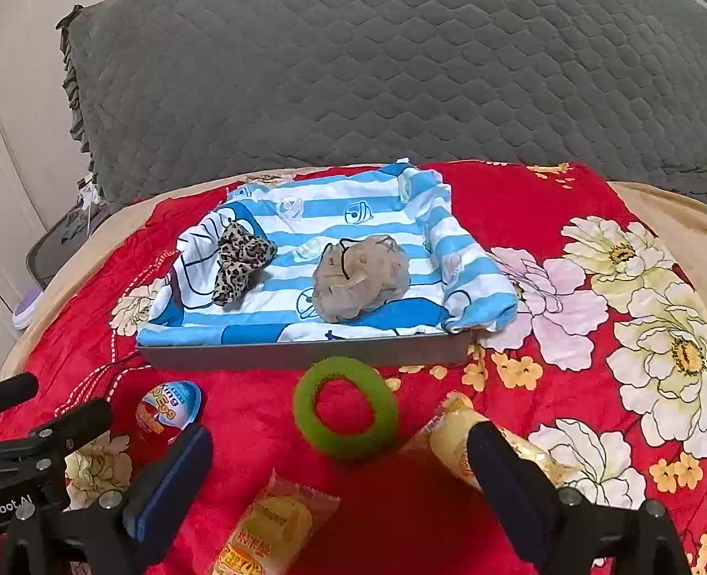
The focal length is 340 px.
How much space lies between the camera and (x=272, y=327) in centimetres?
25.9

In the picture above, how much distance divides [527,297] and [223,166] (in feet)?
2.043

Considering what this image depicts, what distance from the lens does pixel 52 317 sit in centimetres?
37.6

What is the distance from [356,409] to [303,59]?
0.595 m

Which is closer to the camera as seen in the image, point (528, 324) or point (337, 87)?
point (528, 324)

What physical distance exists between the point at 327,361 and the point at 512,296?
143mm

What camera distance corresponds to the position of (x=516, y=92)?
1.655 ft

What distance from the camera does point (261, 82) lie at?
21.86 inches

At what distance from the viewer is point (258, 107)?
0.584m

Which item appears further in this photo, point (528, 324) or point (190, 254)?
point (190, 254)

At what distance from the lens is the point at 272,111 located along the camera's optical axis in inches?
23.06

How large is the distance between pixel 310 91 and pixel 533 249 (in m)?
0.476

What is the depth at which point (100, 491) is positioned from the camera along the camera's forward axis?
0.197 m

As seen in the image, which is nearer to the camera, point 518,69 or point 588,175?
point 588,175

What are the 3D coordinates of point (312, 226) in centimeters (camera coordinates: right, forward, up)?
(-5.1, 42.4, 7.8)

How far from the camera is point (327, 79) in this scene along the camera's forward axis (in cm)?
54.5

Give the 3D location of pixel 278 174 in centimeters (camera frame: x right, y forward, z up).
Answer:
(-13.8, 61.0, 21.4)

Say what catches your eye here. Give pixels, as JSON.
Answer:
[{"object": "crinkly clear-wrapped yellow snack cake", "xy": [262, 544]}, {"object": "fuzzy green ring", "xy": [346, 410]}]
